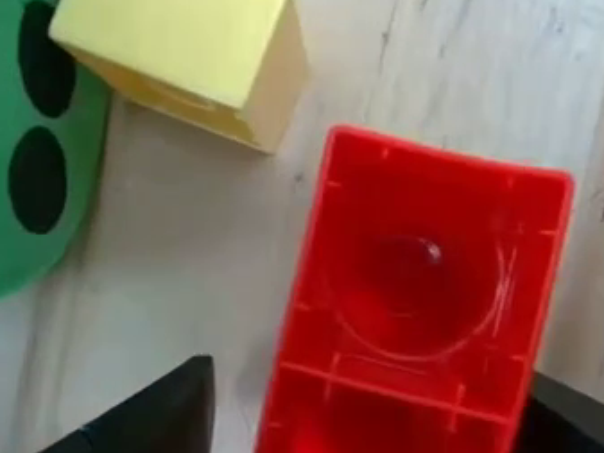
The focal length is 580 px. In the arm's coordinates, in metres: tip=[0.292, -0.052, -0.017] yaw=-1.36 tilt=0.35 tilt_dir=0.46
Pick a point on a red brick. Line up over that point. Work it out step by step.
Red brick: pixel (411, 378)
Going straight down, the gripper lands at: (352, 376)
Offset right in the image ≈ 0.009 m
Offset up in the image ≈ 0.004 m
Image right, in the arm's axes = (cos(yaw), sin(yaw)) = (cos(-1.36), sin(-1.36)) = (0.209, -0.978)
Image up, in the arm's axes = (-sin(yaw), cos(yaw)) = (0.978, 0.209)
Move = offset right × image right + offset up × image up = 0.009 × (0.209, -0.978) + 0.004 × (0.978, 0.209) = (0.006, -0.008) m
Goal = tip + move = (0.292, -0.052) + (0.006, -0.008) = (0.298, -0.060) m
Distance to move = √(0.006² + (-0.008)²) = 0.010 m
Lined up before the move (within 0.02 m)? 0.010 < 0.02, so yes
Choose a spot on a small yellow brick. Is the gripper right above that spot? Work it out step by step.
Small yellow brick: pixel (190, 34)
Going straight down, the gripper lands at: (352, 376)
Offset right in the image ≈ -0.021 m
Offset up in the image ≈ 0.053 m
Image right, in the arm's axes = (cos(yaw), sin(yaw)) = (cos(-1.36), sin(-1.36)) = (0.209, -0.978)
Image up, in the arm's axes = (-sin(yaw), cos(yaw)) = (0.978, 0.209)
Move = offset right × image right + offset up × image up = -0.021 × (0.209, -0.978) + 0.053 × (0.978, 0.209) = (0.047, 0.032) m
Goal = tip + move = (0.292, -0.052) + (0.047, 0.032) = (0.339, -0.020) m
Distance to move = √(0.047² + 0.032²) = 0.057 m
Lined up (within 0.02 m)? 0.057 ≥ 0.02, so no
